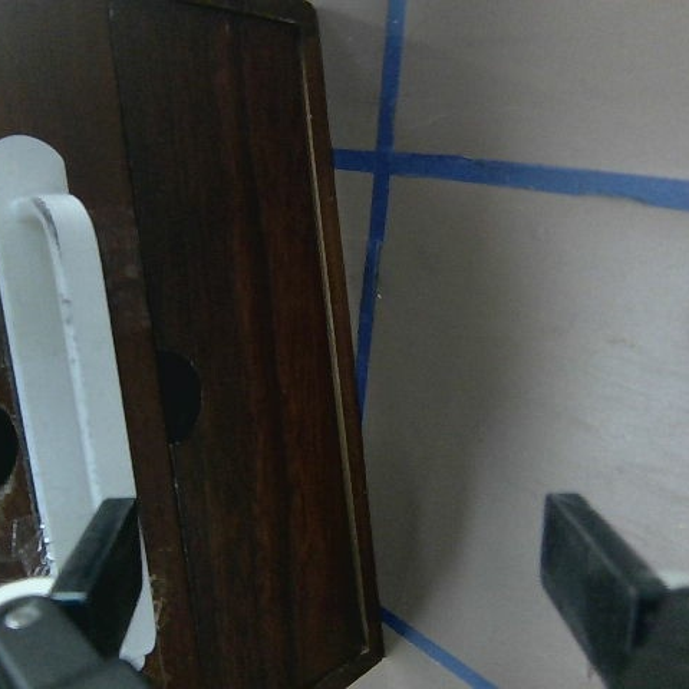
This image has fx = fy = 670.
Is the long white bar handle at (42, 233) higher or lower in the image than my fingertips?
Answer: The long white bar handle at (42, 233) is higher in the image.
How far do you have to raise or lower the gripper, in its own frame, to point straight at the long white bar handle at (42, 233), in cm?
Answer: You'd move 6.0 centimetres up.
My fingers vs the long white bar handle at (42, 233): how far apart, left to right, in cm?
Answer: That's 9.7 centimetres to the left.
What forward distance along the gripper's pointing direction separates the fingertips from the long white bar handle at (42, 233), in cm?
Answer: 7.7 centimetres or so.
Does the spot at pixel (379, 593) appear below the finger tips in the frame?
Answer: Yes.
